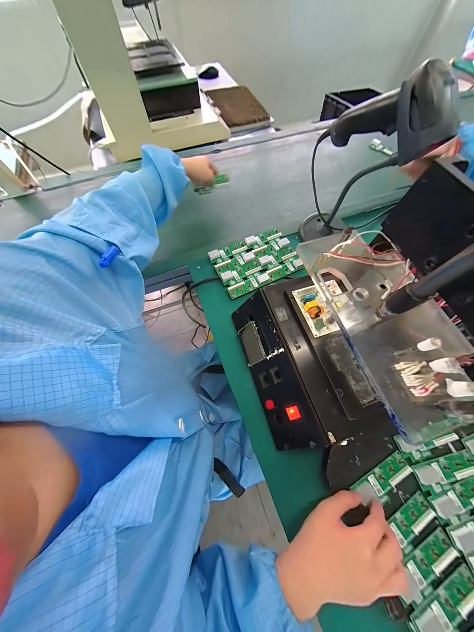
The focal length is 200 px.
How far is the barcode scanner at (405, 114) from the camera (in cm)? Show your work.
Edge pixels: (333, 145), (452, 69)
Actual span ≈ 21.1 cm
Span in pixels = √((452 - 333)² + (145 - 69)²) = 141 px
Depth = focal length × actual span / span in pixels = 200 × 21.1 / 141 = 29.9 cm
